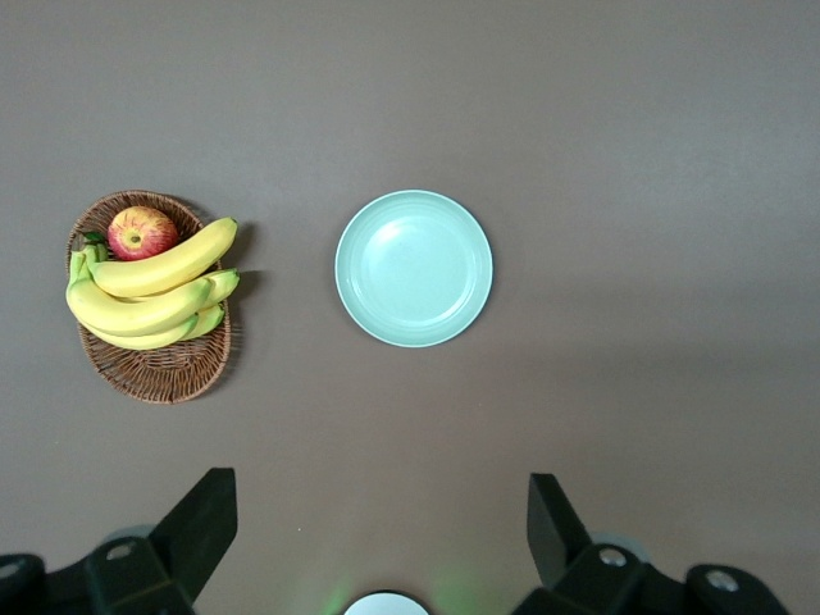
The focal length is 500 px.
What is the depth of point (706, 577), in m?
0.097
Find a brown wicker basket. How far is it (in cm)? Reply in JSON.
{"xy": [177, 372], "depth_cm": 68.2}
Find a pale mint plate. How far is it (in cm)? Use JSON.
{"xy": [414, 259], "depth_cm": 64.4}
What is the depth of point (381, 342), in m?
0.671
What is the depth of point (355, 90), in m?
0.615
